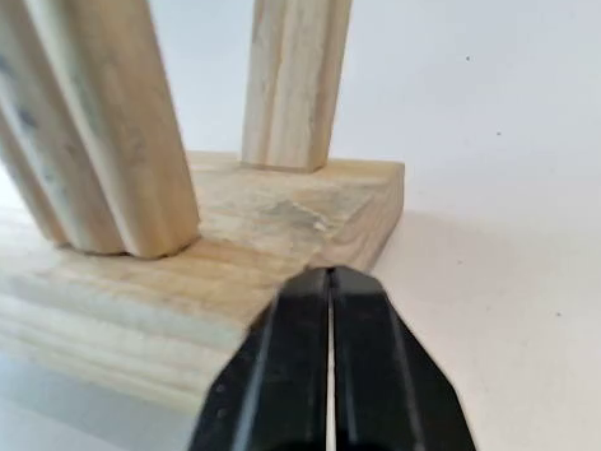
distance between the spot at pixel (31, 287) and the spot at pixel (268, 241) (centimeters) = 7
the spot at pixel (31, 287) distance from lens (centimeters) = 12
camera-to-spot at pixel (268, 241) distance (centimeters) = 12
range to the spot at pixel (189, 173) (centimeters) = 11
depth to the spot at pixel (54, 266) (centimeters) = 12
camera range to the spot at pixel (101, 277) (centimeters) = 11
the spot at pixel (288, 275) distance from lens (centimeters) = 10
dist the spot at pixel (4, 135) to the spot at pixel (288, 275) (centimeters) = 8
